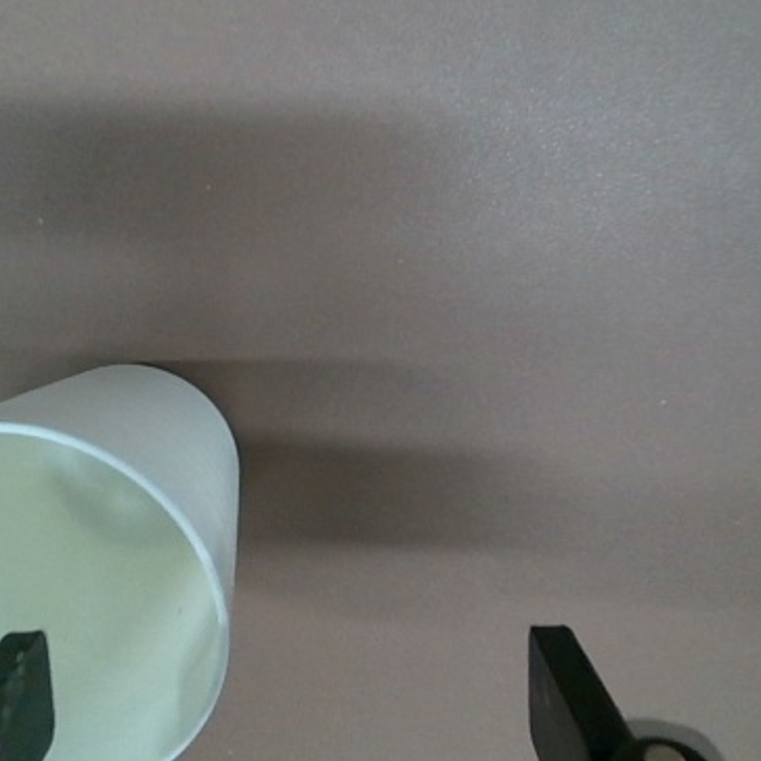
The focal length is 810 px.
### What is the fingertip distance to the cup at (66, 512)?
Looks like 3 in.

